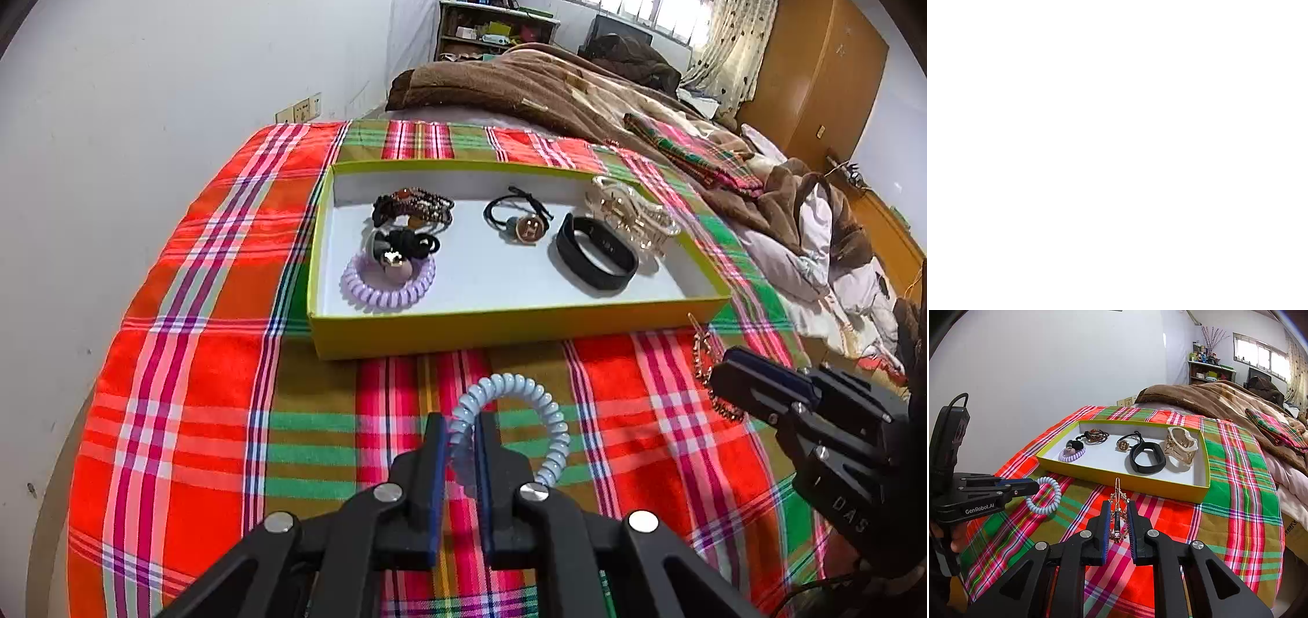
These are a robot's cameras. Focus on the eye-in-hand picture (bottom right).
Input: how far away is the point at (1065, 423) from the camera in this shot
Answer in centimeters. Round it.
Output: 42
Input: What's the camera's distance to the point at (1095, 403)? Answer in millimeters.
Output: 1047
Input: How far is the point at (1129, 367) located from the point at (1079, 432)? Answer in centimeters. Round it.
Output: 110
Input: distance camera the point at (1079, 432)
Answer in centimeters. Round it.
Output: 35
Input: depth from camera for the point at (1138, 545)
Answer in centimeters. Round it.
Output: 7
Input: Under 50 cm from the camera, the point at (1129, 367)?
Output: No
